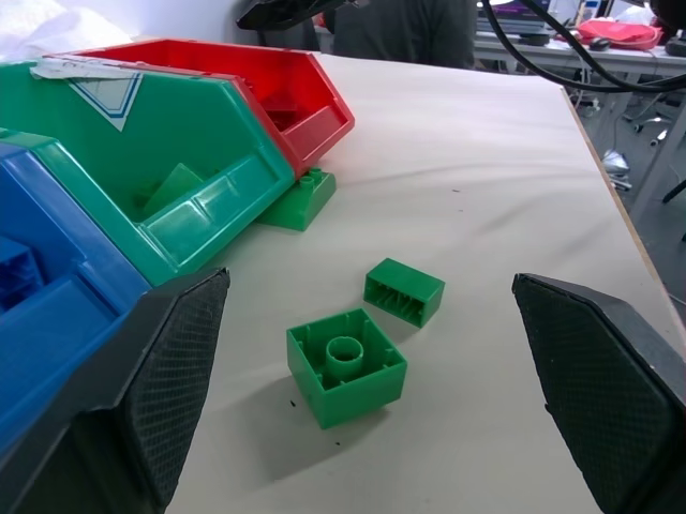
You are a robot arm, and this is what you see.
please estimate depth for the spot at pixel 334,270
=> Maybe 22.6 centimetres.
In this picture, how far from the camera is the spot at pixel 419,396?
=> 16.1 centimetres from the camera.
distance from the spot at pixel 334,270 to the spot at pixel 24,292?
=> Around 13.4 centimetres, point to point.
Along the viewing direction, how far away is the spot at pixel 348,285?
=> I'd estimate 21.6 centimetres.
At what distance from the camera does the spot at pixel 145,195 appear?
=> Estimated at 26.8 centimetres.
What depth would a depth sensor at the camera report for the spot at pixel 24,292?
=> It's about 14.8 centimetres away.
